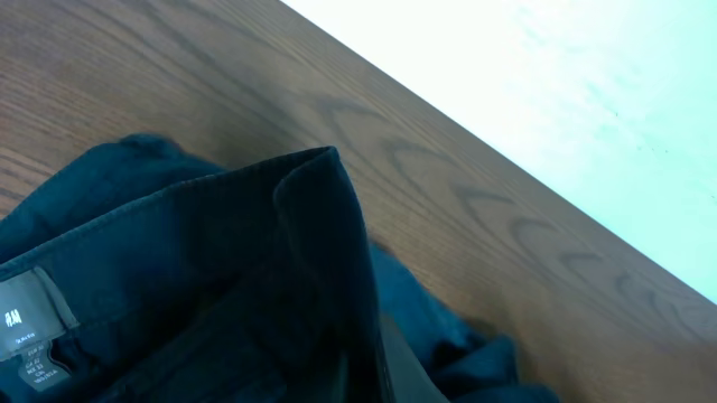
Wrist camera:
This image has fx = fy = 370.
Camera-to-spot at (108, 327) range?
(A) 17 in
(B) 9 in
(B) 9 in
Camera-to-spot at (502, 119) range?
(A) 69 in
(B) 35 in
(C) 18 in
(C) 18 in
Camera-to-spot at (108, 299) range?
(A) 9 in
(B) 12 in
(A) 9 in
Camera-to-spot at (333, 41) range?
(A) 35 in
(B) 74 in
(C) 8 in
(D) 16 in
(D) 16 in
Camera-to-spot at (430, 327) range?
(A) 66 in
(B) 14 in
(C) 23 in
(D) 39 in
(B) 14 in
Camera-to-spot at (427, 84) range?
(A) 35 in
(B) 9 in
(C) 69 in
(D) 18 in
(D) 18 in
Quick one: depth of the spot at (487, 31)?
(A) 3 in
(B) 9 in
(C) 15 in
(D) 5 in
(C) 15 in
